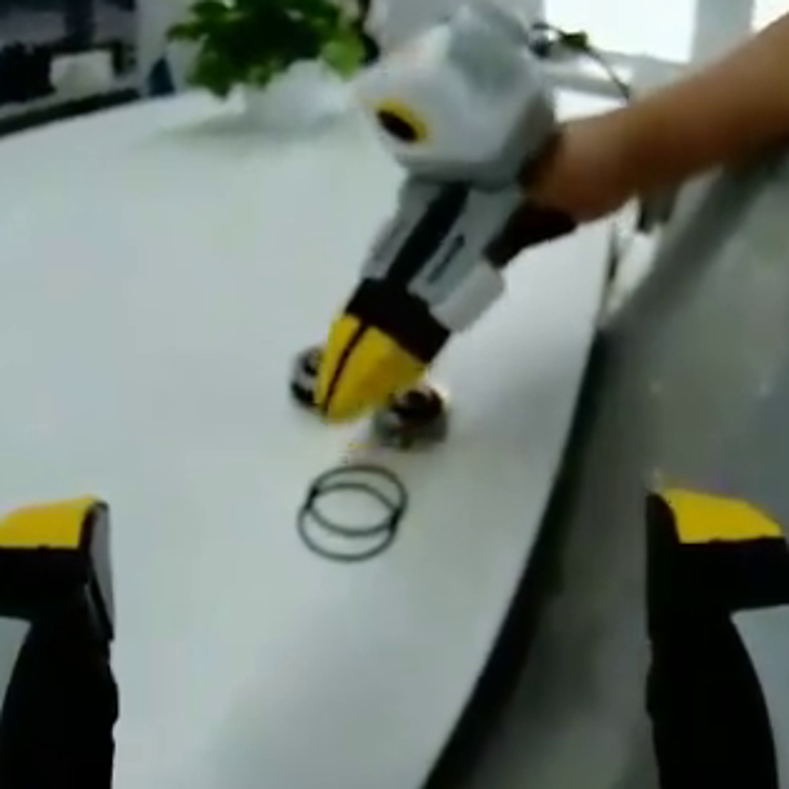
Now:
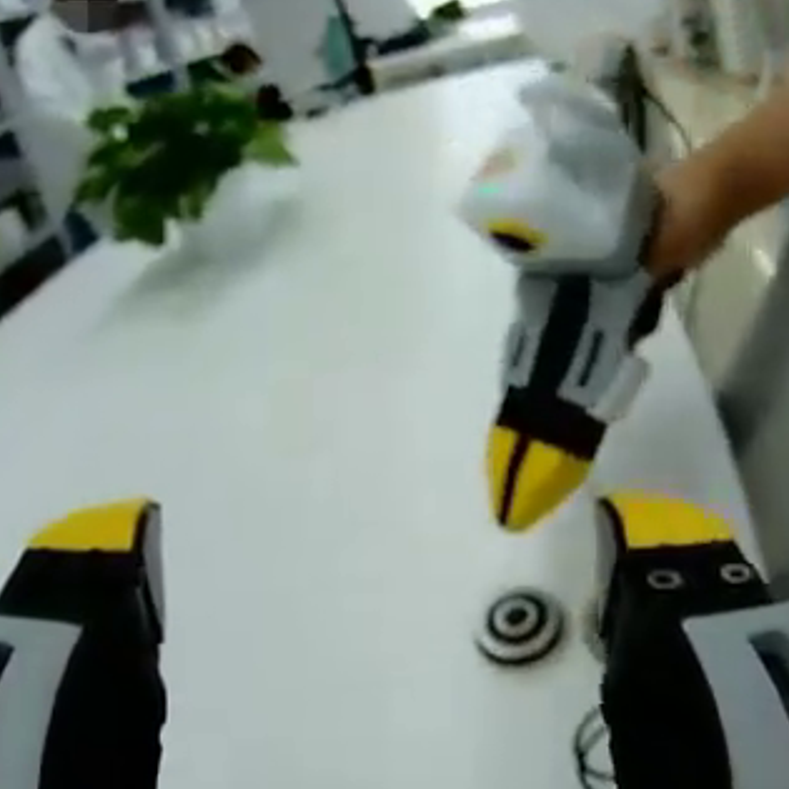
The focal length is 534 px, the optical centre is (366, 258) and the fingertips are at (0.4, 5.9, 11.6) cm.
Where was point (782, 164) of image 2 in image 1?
[701, 133]
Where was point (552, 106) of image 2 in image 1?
[468, 9]
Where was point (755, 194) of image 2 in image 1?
[670, 157]
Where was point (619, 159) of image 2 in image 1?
[520, 70]
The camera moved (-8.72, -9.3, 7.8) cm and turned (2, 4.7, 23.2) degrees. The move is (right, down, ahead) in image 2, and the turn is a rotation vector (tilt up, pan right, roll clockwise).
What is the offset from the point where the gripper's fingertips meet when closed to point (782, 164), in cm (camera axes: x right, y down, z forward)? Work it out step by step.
Same point in image 1: (701, 133)
Lens distortion: too large to triangulate
Depth ≈ 21.1 cm
Right of the camera ≈ 21.5 cm
Down from the camera ≈ -4.9 cm
From the fingertips = (right, down, depth) − fingertips = (21.5, -4.9, 21.1) − (0.4, 5.9, 11.6) = (21.1, -10.8, 9.5) cm
Between the fingers? no
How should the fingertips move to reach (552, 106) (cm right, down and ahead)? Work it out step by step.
Same point in image 1: (468, 9)
Lens distortion: large, but it has little effect on this depth
Corrected for the turn = (468, 9) rotated by (-2, -4.7, -23.2) degrees = (323, 21)
Parallax in x = 323 − 552 = -229 px
Pixels from centre = 323 − 366 = -43 px
Depth = (focal length × move right − pixels from centre × move ahead) / parallax = (534 × (-8.72) − (-43) × 7.8) / (-229) = (-4656.48 − (-335.4)) / (-229) = -4321.08 / (-229) = 18.9 cm
Right of the camera ≈ 7.1 cm
Down from the camera ≈ -5.8 cm
From the fingertips = (right, down, depth) − fingertips = (7.1, -5.8, 18.9) − (0.4, 5.9, 11.6) = (6.7, -11.7, 7.3) cm
Between the fingers? no
